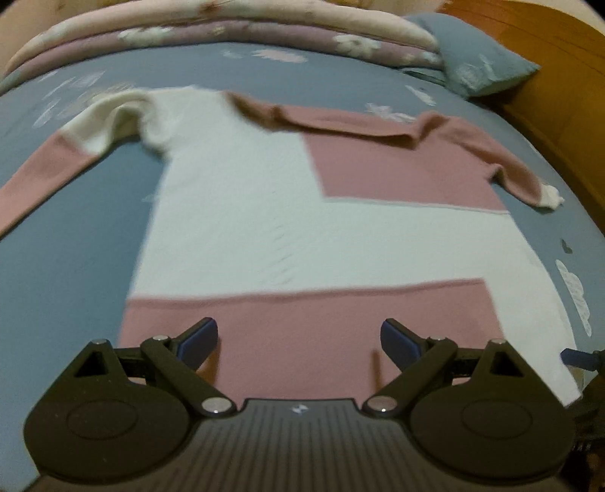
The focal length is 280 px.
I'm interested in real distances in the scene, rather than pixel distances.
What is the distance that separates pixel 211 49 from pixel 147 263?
0.74 meters

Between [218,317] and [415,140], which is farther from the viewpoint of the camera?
[415,140]

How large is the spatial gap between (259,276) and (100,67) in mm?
773

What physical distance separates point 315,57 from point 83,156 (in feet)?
2.30

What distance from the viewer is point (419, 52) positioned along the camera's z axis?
0.78 metres

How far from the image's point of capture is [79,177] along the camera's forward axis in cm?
22.4

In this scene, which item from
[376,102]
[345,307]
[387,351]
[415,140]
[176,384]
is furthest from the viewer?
[376,102]

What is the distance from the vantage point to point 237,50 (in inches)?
24.22

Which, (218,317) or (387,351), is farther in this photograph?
(218,317)

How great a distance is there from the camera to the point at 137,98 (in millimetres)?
244

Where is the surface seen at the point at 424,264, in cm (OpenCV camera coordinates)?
(10.8, 0.9, 22.9)

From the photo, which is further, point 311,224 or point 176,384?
point 311,224

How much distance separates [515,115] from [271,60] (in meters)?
0.91

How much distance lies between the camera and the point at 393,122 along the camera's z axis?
0.37m

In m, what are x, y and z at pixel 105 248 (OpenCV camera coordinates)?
(-0.152, -0.005, 0.184)

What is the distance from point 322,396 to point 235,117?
313 millimetres

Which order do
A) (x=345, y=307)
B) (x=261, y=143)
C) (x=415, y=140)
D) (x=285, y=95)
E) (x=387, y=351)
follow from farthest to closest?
(x=285, y=95) → (x=415, y=140) → (x=261, y=143) → (x=345, y=307) → (x=387, y=351)

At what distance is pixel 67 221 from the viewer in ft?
0.62

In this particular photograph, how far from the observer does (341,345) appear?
0.17 meters

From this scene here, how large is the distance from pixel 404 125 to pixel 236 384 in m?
0.40

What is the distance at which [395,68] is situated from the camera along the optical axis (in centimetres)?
82.2

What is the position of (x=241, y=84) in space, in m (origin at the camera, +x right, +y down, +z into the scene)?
(-0.103, -0.301, 0.430)

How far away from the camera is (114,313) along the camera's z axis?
0.512ft
